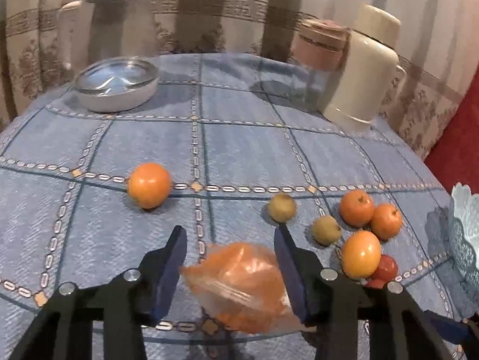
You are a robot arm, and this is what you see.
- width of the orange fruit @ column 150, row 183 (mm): 36
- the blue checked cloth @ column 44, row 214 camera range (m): 0.153
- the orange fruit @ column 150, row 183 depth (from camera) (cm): 18.3
